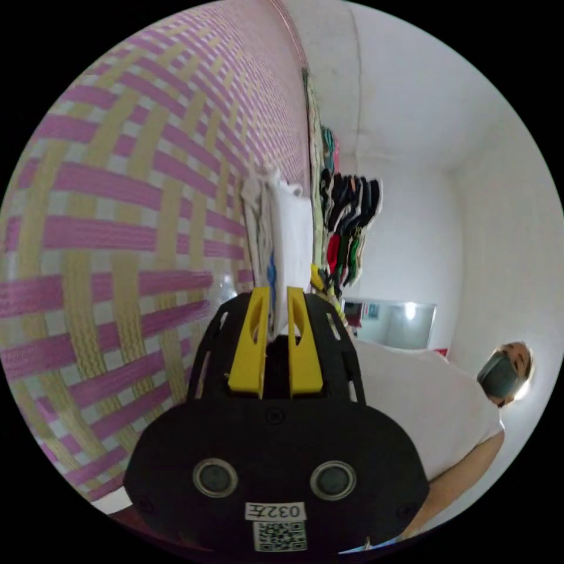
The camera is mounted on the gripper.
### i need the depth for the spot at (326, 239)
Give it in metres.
~0.892 metres

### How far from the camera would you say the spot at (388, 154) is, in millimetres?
~1494 millimetres

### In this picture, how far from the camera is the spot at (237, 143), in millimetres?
~136 millimetres

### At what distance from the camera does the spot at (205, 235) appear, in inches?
~4.9 inches

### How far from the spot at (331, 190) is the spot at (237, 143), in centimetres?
~85.8 centimetres

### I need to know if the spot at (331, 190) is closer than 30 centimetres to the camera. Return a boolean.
false

